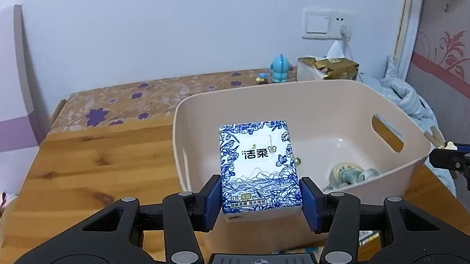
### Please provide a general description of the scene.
A black gripper holds a blue and white packet in front of a large, light-coloured open bin on a wooden table. A patterned covering, a small blue figure and a tissue box are visible behind the bin. A switch and a power socket are mounted on the pale wall in the background.

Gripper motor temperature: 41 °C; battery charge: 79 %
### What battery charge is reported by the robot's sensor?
The reported battery charge is 79 %.

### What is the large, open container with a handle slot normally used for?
It is normally used for storing and carrying household items.

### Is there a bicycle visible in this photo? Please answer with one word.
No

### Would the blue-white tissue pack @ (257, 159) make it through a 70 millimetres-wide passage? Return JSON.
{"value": true}

